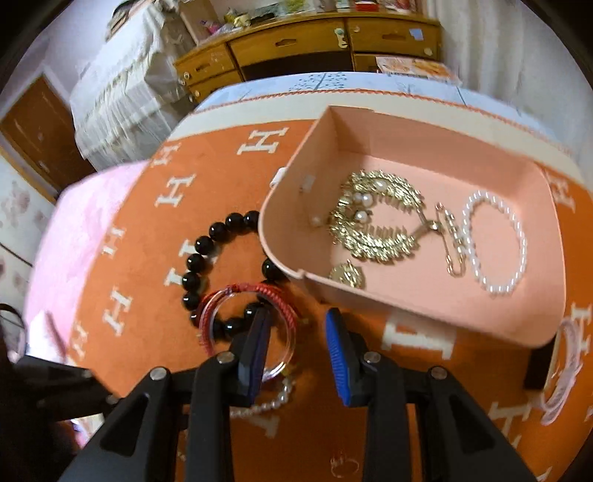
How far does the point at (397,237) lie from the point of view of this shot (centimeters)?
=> Around 13.6 cm
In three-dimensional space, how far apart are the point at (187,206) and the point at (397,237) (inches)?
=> Around 7.6 in
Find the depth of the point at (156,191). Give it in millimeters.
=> Around 242 mm
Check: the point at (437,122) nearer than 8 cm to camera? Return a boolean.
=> False
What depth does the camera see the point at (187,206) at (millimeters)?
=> Around 208 mm
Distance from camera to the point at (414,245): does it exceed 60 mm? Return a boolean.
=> True
